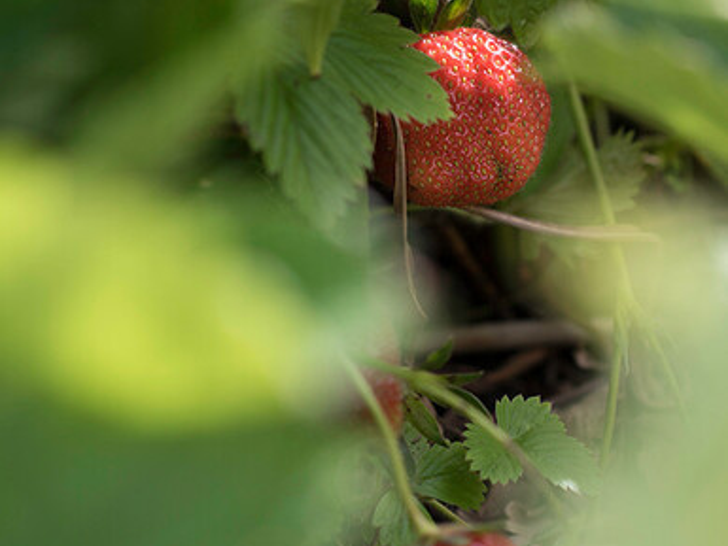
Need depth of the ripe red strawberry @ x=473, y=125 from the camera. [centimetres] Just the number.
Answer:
27.5
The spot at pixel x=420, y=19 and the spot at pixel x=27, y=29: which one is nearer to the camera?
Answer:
spot at pixel x=27, y=29
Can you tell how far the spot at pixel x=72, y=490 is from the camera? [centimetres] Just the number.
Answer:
13.9
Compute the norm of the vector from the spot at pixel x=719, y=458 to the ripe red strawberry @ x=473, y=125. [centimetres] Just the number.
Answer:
12.8
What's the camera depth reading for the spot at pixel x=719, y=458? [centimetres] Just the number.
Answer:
15.7
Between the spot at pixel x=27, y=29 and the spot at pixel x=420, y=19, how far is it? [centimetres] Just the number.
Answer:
13.2
